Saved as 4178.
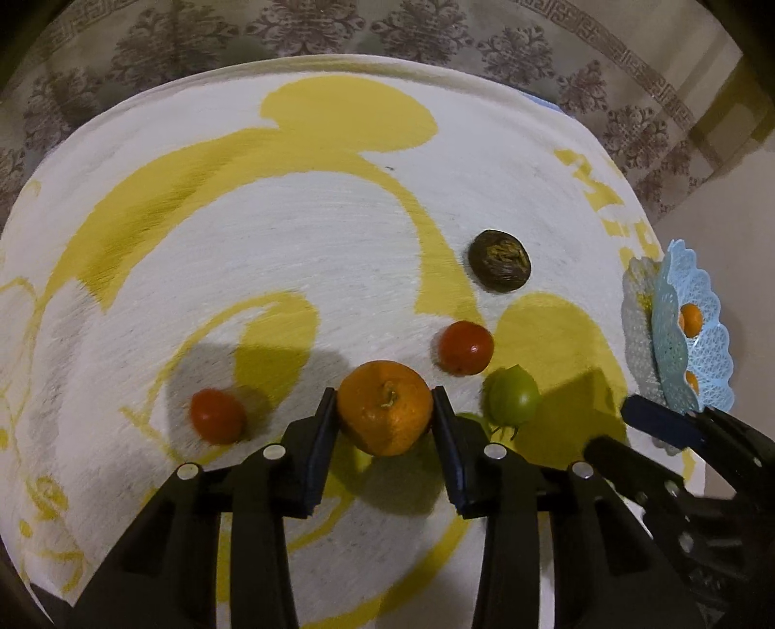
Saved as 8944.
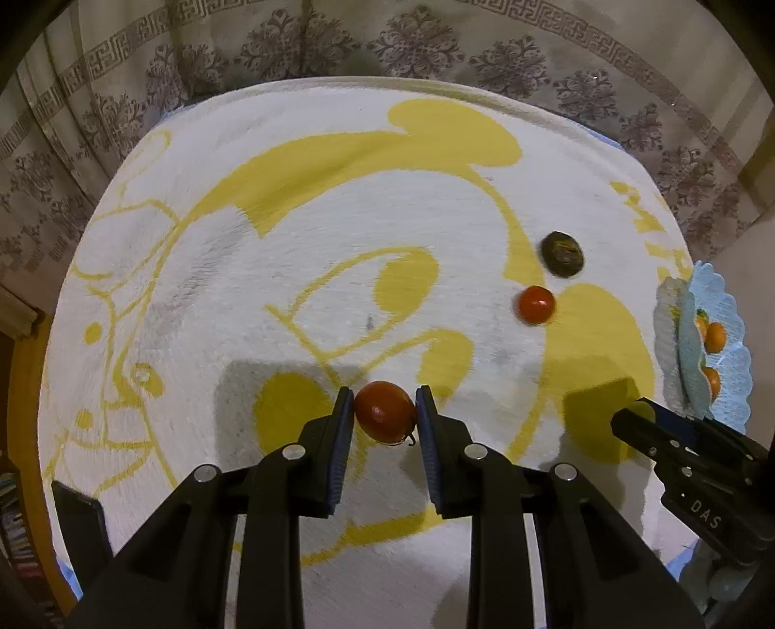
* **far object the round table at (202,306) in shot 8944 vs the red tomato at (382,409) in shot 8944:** The round table
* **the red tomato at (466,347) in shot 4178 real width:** 30 mm
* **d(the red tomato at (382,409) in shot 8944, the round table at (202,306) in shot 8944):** 149 mm
